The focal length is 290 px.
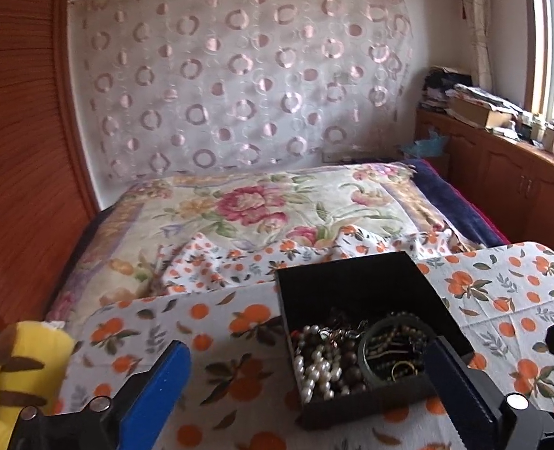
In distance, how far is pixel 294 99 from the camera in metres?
1.88

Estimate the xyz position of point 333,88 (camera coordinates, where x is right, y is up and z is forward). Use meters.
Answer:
(0.368, 0.957, 1.856)

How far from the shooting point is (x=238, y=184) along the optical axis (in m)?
1.28

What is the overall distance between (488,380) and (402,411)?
0.15 meters

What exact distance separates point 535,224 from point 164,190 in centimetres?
176.7

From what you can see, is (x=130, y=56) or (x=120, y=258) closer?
(x=120, y=258)

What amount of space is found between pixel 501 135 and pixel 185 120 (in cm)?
195.5

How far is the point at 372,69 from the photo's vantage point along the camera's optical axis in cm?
178.0

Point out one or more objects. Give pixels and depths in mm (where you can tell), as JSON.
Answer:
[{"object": "dark bangle", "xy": [397, 345]}, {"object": "box", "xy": [357, 292], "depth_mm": 263}, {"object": "yellow plush", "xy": [18, 393]}]

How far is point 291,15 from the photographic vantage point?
157.4 centimetres

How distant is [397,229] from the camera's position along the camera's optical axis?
34.85 inches

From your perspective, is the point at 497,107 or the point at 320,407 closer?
the point at 320,407

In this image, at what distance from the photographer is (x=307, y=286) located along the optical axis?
25.7 centimetres

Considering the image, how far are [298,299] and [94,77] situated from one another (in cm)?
216.9

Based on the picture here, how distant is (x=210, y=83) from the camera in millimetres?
1749

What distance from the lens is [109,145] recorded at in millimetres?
1826

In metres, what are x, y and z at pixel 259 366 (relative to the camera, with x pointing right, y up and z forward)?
(-0.017, -0.120, 0.231)

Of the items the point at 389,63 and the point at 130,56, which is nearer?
the point at 130,56
